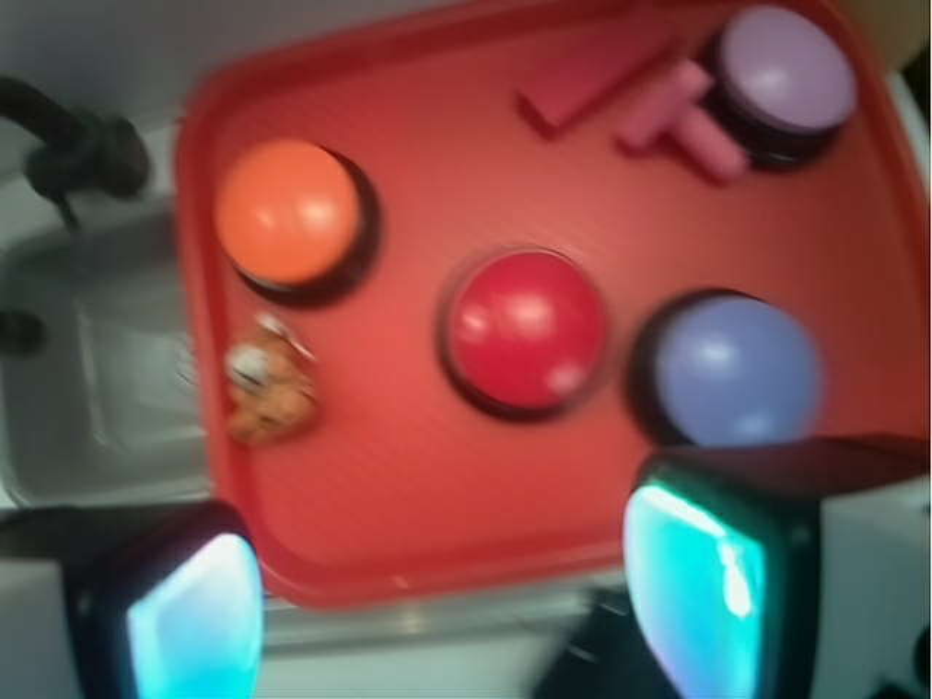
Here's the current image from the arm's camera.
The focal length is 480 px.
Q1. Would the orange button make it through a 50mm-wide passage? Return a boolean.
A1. False

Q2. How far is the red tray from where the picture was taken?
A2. About 250mm

